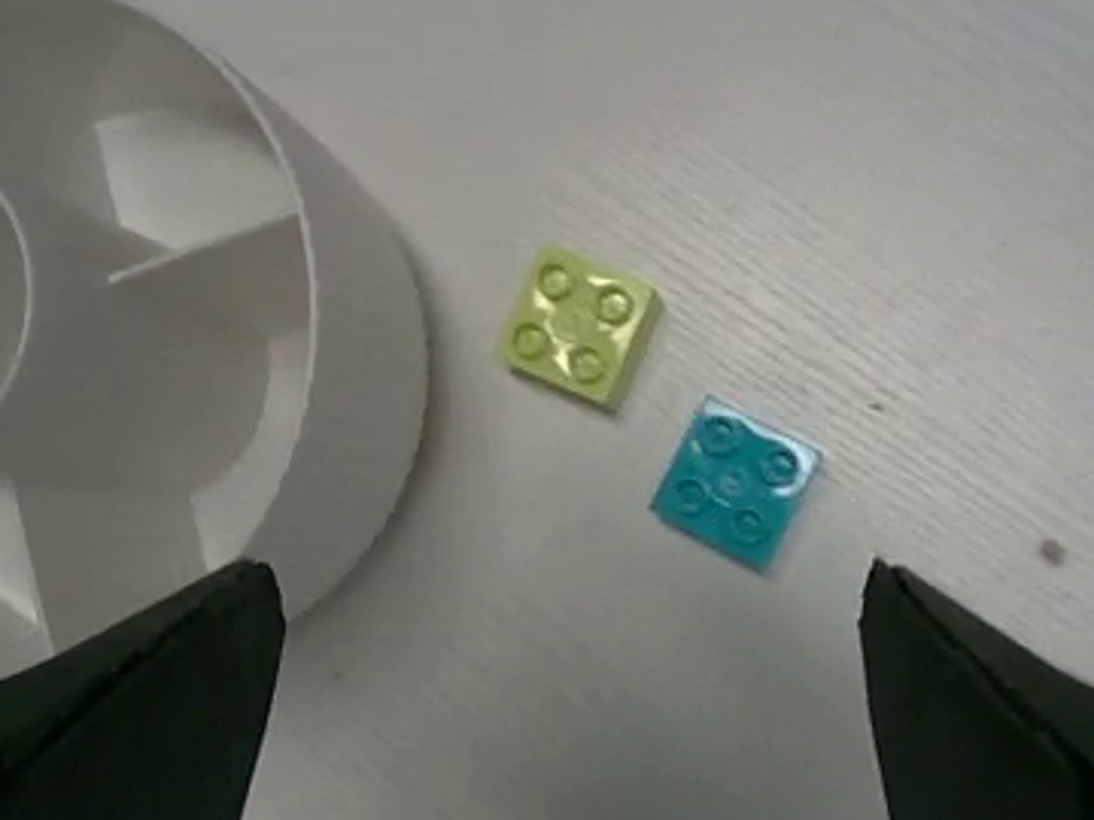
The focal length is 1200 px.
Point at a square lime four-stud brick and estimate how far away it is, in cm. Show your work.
Position in the image: (581, 317)
Endpoints: (553, 387), (606, 264)
Apparent span = √((606 - 553)² + (387 - 264)²) = 134 px
True span ≈ 3.4 cm
Depth = focal length · true span / apparent span = 1200 · 3.4 / 134 = 30.4 cm
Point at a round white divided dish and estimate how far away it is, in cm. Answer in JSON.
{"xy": [44, 356], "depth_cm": 21.9}
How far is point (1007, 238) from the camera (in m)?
0.299
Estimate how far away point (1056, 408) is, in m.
0.294
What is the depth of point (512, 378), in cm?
31.7
